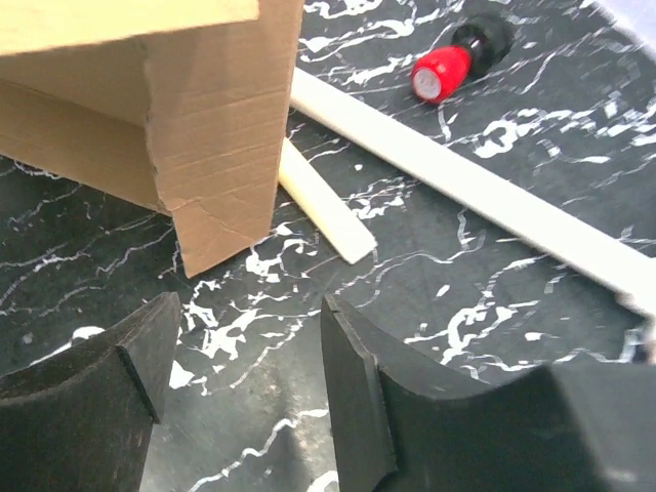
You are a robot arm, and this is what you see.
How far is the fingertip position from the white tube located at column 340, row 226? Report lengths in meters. Roughly 0.15 m.
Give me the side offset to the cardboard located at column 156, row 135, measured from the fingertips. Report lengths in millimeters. I'd say 34 mm left.
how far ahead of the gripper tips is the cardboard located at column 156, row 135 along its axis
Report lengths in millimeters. 58 mm from the fingertips.
